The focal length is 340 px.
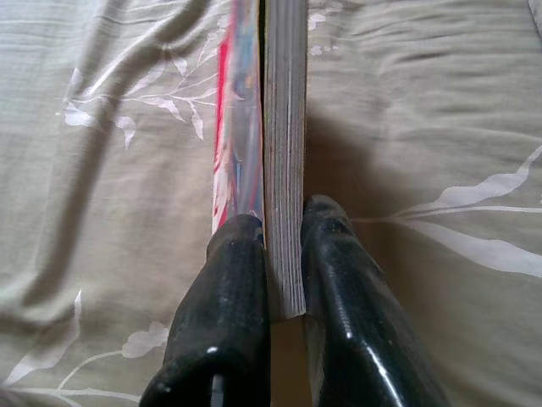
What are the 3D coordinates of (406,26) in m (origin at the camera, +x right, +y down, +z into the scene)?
(0.104, -0.129, 0.250)

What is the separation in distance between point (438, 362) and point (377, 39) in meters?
0.219

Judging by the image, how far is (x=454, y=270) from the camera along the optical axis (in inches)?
7.23

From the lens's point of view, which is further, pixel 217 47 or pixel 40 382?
pixel 217 47

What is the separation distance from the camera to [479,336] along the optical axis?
169 millimetres

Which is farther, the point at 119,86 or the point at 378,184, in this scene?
the point at 119,86

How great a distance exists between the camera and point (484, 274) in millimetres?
179

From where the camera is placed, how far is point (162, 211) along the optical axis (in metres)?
0.240

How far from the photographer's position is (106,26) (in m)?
0.315

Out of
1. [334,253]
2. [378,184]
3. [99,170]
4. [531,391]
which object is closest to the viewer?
[334,253]

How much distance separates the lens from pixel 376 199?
0.210 metres

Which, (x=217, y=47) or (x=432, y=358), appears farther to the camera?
(x=217, y=47)

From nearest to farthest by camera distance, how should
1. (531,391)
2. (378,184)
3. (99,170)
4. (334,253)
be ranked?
(334,253) → (531,391) → (378,184) → (99,170)

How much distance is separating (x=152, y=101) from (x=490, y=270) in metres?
0.264

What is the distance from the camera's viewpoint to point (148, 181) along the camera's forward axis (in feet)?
0.822

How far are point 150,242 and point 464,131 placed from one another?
0.217 metres

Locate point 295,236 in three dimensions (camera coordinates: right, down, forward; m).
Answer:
(0.007, 0.009, 0.082)

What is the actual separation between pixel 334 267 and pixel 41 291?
241mm

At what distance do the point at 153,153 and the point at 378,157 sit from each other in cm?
16.5

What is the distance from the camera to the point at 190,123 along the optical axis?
26.5 cm

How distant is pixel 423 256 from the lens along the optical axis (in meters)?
0.191

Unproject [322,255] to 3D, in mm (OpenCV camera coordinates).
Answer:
(11, 11, 70)

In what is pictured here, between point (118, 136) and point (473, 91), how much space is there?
25.8 cm
